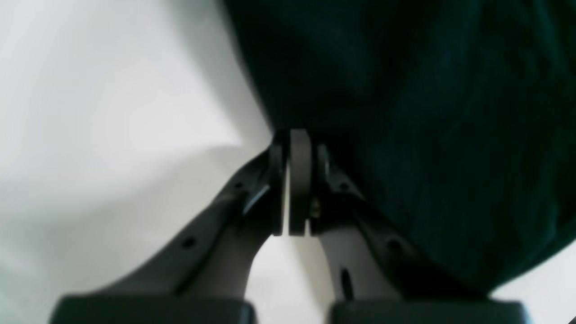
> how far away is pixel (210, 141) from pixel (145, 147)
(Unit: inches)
about 1.7 in
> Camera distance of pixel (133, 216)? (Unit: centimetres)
about 15.6 cm
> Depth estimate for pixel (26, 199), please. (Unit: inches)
about 6.2 in
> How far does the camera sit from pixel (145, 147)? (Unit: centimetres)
about 15.0 cm
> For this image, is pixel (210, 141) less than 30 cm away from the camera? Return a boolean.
true
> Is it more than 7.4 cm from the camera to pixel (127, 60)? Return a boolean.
true
